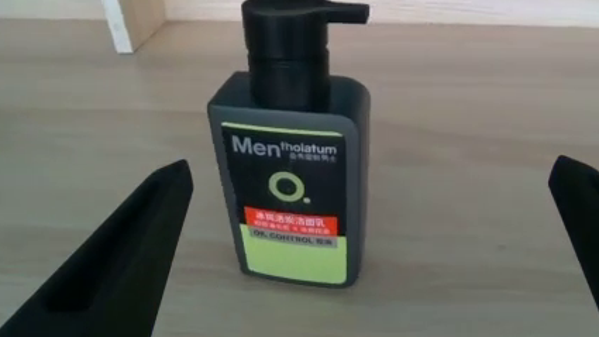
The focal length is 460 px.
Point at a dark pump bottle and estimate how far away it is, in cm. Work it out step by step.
Position in the image: (288, 109)
Opposite edges: (213, 140), (367, 140)
Span in the image = 367 - 213 = 154 px
Actual span ≈ 6.7 cm
Depth = focal length * actual span / span in the image = 460 * 6.7 / 154 = 20.0 cm
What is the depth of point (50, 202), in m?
0.30
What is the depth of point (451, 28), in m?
0.53
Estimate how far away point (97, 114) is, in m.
0.38
